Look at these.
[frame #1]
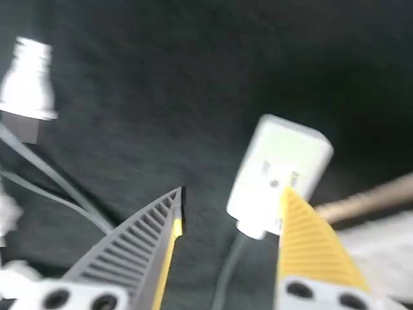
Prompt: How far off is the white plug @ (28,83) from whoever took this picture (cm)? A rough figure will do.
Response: 15

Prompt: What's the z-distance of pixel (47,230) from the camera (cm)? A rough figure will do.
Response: 18

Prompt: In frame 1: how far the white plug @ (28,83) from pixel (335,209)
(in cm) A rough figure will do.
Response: 17

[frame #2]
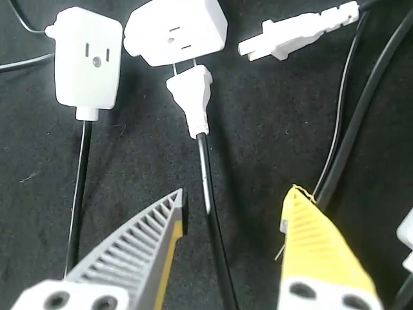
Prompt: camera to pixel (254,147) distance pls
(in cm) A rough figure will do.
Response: 15

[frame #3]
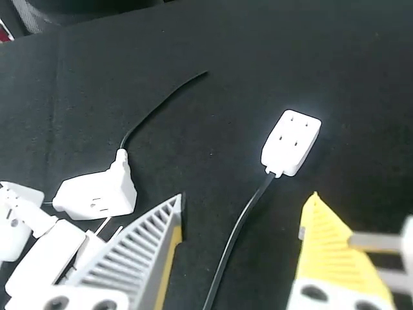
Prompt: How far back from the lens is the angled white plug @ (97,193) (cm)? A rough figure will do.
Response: 21

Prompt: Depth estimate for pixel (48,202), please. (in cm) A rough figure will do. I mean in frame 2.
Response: 20

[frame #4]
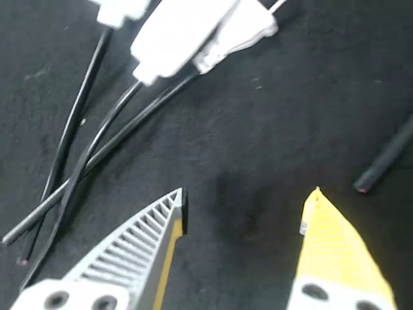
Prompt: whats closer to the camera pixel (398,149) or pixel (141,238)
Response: pixel (141,238)

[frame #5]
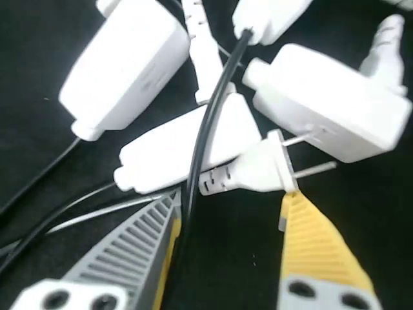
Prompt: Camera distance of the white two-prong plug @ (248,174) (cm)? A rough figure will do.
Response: 12

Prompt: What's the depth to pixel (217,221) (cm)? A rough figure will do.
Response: 14

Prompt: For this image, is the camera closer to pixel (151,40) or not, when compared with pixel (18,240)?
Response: Yep.

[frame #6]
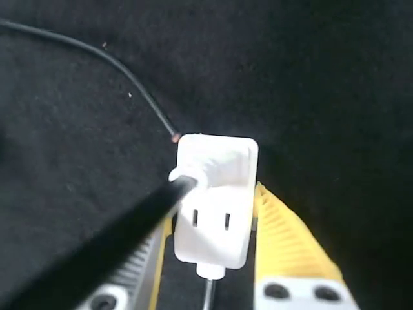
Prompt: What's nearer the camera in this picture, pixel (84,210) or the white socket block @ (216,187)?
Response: white socket block @ (216,187)

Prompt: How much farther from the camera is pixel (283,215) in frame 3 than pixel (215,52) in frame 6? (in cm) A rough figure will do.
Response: 9

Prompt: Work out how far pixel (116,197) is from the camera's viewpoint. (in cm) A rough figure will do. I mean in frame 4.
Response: 16

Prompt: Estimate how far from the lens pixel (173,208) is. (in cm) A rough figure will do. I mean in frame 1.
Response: 11

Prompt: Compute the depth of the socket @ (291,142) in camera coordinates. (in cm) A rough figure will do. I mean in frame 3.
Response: 23

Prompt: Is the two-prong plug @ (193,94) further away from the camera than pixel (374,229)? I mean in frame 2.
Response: Yep.

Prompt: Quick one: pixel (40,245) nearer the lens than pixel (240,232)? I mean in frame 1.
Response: Nope.

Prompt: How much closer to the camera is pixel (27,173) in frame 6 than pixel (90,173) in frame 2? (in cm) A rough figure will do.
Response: 5

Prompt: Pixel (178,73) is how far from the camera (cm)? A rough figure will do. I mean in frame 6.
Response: 13

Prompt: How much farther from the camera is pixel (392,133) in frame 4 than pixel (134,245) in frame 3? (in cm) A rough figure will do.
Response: 3

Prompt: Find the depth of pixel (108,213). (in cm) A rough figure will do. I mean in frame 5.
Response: 14

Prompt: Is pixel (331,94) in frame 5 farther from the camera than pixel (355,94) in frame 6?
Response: Nope.

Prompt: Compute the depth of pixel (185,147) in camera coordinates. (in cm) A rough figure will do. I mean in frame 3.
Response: 27

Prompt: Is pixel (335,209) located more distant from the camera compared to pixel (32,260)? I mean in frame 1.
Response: Nope.

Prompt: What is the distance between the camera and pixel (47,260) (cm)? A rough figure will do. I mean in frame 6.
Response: 14

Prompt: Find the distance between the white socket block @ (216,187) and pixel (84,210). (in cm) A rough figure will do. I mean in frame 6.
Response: 7

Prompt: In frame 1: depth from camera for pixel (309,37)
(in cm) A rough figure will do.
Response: 12

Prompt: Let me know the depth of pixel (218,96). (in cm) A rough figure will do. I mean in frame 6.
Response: 13

